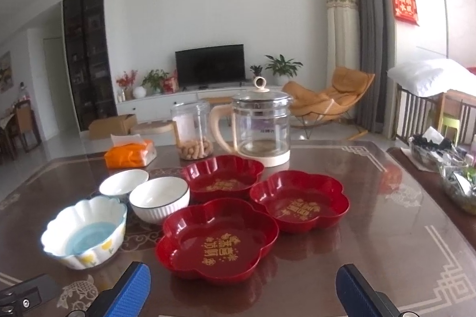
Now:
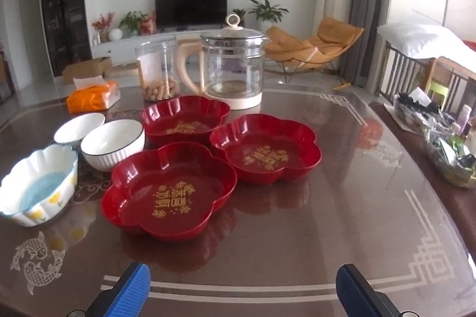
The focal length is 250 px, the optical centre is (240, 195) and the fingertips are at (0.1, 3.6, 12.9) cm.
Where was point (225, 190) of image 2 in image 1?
[268, 240]
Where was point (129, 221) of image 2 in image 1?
[181, 267]
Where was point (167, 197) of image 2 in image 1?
[215, 247]
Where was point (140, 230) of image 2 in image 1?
[194, 275]
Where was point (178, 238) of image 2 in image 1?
[231, 281]
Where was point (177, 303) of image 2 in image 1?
out of view
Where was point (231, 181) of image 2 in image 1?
[273, 232]
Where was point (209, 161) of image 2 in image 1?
[251, 215]
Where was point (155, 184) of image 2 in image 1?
[202, 236]
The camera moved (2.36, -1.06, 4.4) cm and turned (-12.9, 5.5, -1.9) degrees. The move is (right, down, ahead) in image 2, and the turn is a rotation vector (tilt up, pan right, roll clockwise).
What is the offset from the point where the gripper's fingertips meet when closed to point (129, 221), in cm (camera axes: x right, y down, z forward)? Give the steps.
Same point in image 1: (181, 267)
Lens distortion: too large to triangulate
Estimated depth ≈ 30.7 cm
Right of the camera ≈ -14.7 cm
Down from the camera ≈ 3.4 cm
Offset = (right, down, depth) - fingertips = (-14.7, 3.4, 30.7) - (0.1, 3.6, 12.9) = (-14.8, -0.2, 17.8) cm
If I closed now, would that point be between the fingertips? no
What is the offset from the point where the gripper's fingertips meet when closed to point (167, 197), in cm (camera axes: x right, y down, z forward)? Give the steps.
Same point in image 1: (215, 247)
Lens distortion: too large to triangulate
Estimated depth ≈ 34.2 cm
Right of the camera ≈ -10.3 cm
Down from the camera ≈ 0.1 cm
Offset = (right, down, depth) - fingertips = (-10.3, 0.1, 34.2) - (0.1, 3.6, 12.9) = (-10.4, -3.5, 21.3) cm
If I closed now, would that point be between the fingertips? no
